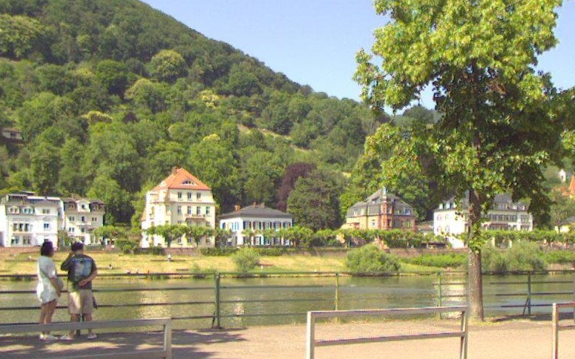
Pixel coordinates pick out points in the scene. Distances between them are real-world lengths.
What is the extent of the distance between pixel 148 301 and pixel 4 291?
2.54 metres

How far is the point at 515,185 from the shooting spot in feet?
50.6

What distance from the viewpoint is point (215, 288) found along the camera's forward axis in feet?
45.4

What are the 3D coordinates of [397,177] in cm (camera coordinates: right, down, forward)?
(248, -2, 1666)

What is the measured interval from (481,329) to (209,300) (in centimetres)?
517

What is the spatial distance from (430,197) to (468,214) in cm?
177

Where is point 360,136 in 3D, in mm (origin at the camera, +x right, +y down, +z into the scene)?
(1723, -950, 17552)

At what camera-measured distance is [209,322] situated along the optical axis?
14045 mm

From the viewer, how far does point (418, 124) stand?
1658cm

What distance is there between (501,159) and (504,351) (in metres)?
5.59

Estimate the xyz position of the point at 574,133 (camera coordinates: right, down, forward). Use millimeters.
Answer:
(5731, -853, 14944)

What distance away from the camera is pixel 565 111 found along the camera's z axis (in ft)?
49.8

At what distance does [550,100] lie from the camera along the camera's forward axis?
17.2 meters

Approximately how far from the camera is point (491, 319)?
15.9 meters

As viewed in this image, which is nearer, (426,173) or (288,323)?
(288,323)

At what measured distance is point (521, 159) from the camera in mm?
15052

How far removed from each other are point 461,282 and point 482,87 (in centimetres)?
415

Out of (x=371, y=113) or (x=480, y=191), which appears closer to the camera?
(x=480, y=191)

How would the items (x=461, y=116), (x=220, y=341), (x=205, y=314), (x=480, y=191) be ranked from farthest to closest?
(x=461, y=116) → (x=480, y=191) → (x=205, y=314) → (x=220, y=341)

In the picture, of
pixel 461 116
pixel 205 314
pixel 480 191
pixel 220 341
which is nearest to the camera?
pixel 220 341

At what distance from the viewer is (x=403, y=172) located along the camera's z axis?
54.5ft

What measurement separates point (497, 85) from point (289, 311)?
20.3 feet

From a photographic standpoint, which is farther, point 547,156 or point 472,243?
point 547,156
